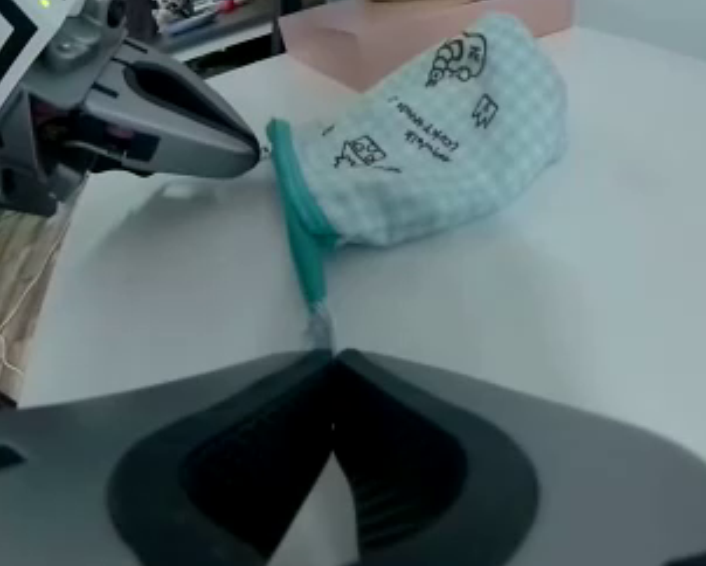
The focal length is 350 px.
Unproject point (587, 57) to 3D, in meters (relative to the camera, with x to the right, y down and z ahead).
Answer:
(0.245, -0.212, 0.269)

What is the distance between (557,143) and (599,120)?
0.265 ft

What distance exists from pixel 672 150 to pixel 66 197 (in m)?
0.377

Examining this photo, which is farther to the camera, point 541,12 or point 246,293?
point 541,12

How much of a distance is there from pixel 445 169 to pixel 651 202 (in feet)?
0.365

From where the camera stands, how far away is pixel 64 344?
15.7cm

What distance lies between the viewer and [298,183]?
0.171 m

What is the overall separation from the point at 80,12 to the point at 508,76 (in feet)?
0.760

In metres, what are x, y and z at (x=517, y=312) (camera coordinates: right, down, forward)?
(0.064, 0.013, 0.134)

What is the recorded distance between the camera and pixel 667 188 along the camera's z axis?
0.152m

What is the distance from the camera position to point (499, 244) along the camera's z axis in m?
0.156

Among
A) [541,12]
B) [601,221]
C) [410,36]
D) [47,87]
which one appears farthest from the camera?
[541,12]

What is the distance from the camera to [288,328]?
14.8 centimetres

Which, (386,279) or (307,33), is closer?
(386,279)

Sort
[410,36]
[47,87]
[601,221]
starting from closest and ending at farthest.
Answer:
[47,87], [601,221], [410,36]

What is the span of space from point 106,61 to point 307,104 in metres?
0.191

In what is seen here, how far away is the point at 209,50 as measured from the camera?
3.169ft

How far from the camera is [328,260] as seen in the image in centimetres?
16.9

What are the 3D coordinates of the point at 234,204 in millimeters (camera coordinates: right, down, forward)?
(-74, -47, 211)

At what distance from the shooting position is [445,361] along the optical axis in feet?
0.424

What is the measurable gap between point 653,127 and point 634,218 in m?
0.105

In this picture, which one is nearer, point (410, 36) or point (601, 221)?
point (601, 221)

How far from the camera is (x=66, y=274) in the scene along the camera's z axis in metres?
0.192
